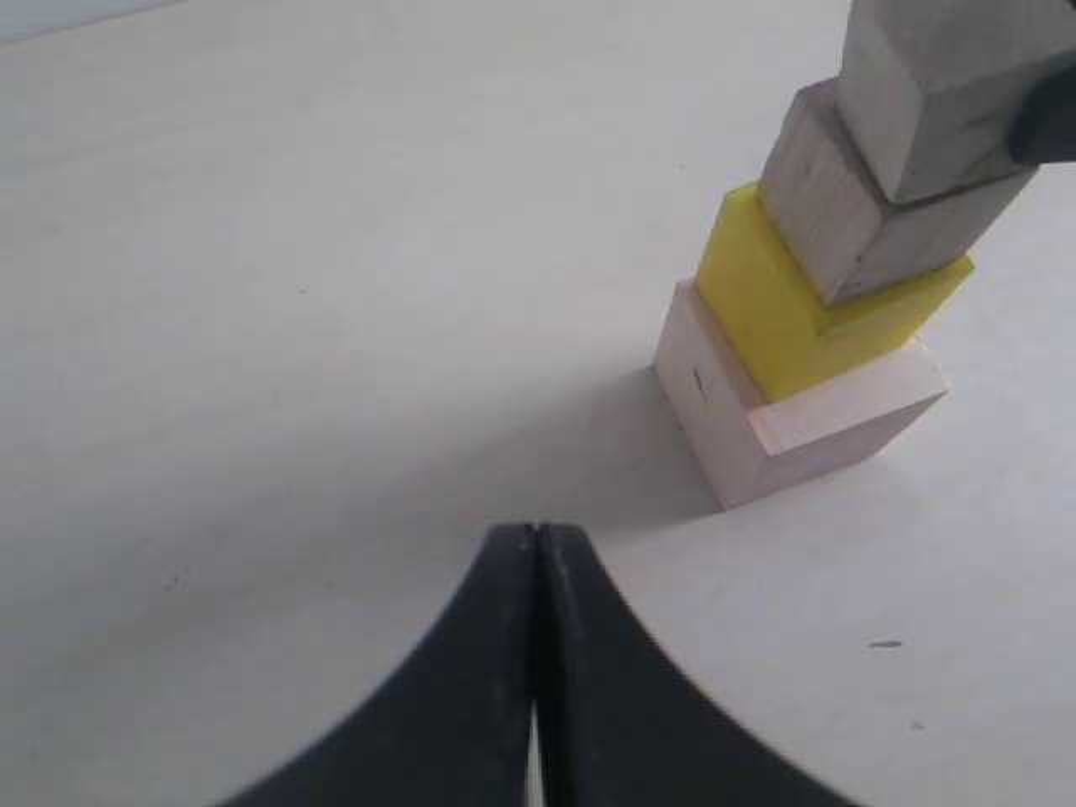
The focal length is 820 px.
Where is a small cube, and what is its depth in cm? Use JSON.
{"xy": [757, 446], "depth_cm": 31.7}
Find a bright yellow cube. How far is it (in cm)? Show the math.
Position in the image: (797, 343)
Endpoints: (698, 271), (905, 340)
Span in pixels = sqrt((905 - 698)**2 + (340 - 271)**2) = 218 px
Actual span ~ 8.1 cm
Depth = focal length * actual span / span in pixels = 820 * 8.1 / 218 = 30.5 cm
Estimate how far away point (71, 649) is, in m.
0.352
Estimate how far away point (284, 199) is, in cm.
45.6
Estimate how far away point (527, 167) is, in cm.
46.7
